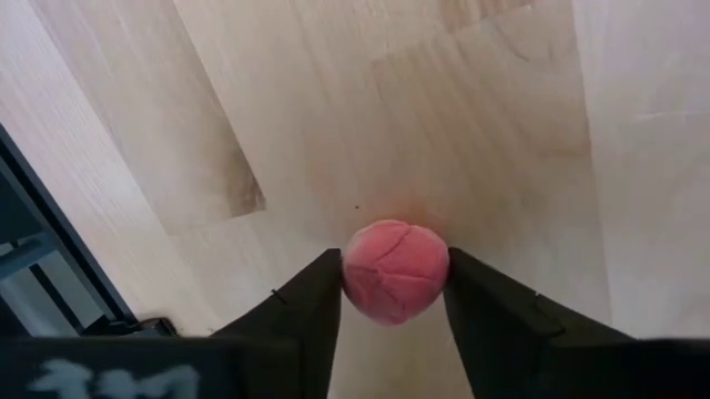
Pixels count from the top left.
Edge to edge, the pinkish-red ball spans 1.1 inches.
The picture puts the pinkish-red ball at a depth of 3.5 inches.
